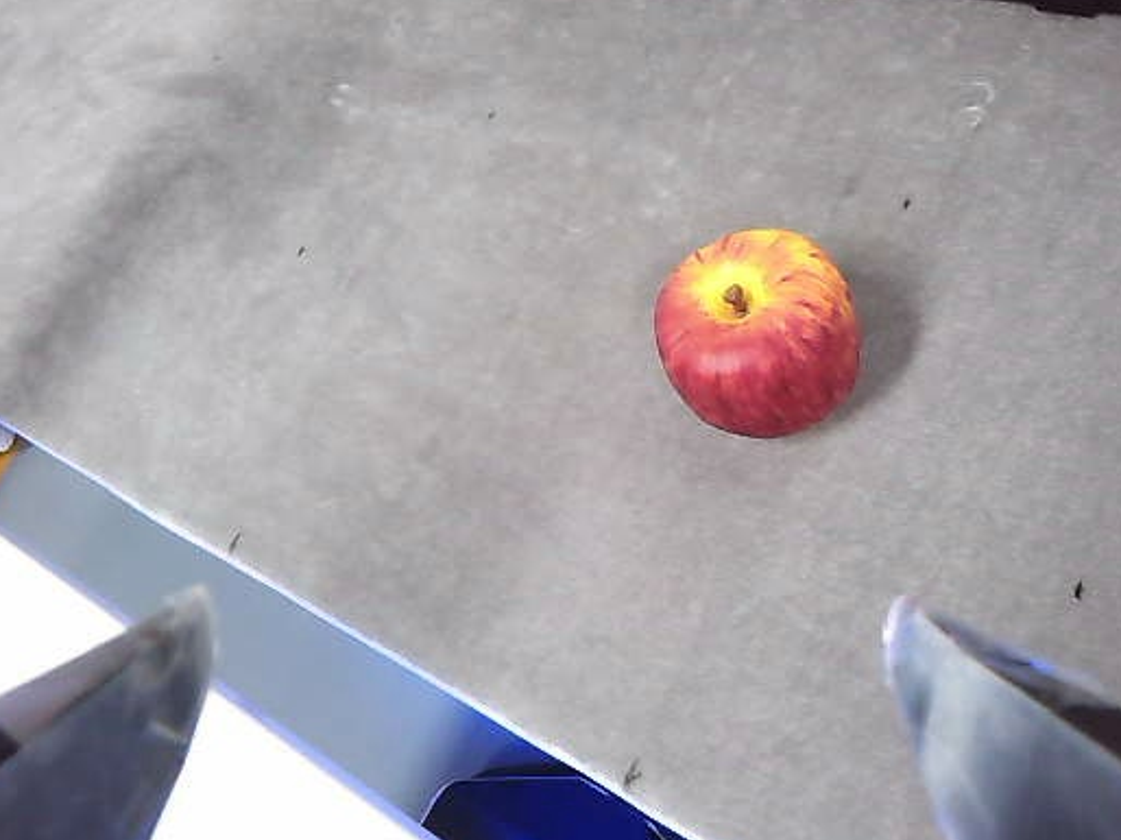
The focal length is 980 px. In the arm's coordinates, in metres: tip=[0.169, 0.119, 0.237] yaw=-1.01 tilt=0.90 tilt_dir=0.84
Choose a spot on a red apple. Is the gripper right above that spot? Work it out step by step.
Red apple: pixel (757, 332)
Spot straight below the gripper: (785, 819)
Error right in the image ≈ 0.016 m, ignoring height (the point only appears left of the landing spot because of the viewpoint)
Error up in the image ≈ 0.146 m
Image right, in the arm's axes = (cos(yaw), sin(yaw)) = (cos(-1.01), sin(-1.01)) = (0.532, -0.847)
Image up, in the arm's axes = (-sin(yaw), cos(yaw)) = (0.847, 0.532)
Move = error right × image right + error up × image up = 0.016 × (0.532, -0.847) + 0.146 × (0.847, 0.532) = (0.132, 0.064) m
Goal = tip + move = (0.169, 0.119) + (0.132, 0.064) = (0.301, 0.183) m
Distance to move = √(0.132² + 0.064²) = 0.147 m
Lined up (within 0.02 m)? 0.147 ≥ 0.02, so no
